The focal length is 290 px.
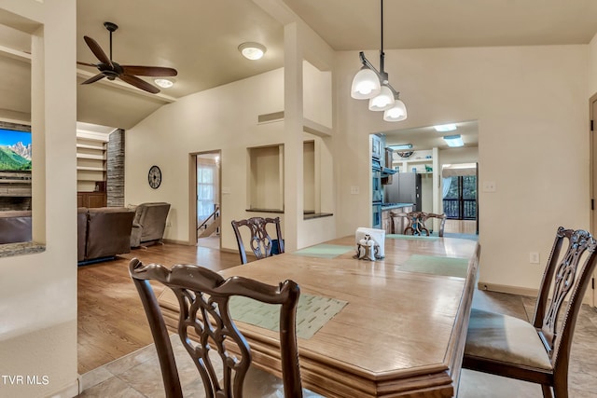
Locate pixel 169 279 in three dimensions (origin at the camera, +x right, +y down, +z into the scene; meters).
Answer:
(-0.28, 0.17, 0.64)

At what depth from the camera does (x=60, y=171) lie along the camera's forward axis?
161 centimetres

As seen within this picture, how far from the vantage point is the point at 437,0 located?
95.3 inches

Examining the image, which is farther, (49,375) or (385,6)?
(385,6)

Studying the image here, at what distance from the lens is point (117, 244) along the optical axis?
15.6ft

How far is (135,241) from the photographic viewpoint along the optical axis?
5.76 meters

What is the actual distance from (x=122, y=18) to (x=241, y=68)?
5.85 ft

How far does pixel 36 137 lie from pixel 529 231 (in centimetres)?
414

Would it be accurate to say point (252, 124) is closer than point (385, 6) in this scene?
No

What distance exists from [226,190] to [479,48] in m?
4.34

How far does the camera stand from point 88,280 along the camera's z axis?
3.75 meters

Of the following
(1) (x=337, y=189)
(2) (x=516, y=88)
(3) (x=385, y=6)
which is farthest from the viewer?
(1) (x=337, y=189)

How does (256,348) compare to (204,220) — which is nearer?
(256,348)

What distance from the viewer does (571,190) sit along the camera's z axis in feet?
9.46

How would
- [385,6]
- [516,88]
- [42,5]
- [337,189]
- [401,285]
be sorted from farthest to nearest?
[337,189]
[516,88]
[385,6]
[42,5]
[401,285]

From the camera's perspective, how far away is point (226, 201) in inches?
219

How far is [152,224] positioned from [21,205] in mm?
3417

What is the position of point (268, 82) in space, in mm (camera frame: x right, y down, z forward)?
(-516, -1983, 5012)

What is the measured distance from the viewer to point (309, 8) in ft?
9.50

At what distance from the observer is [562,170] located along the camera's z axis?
291 cm

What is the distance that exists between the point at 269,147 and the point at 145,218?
9.46 feet

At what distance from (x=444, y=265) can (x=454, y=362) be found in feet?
3.18

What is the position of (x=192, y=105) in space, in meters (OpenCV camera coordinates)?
(-2.20, -1.94, 6.13)
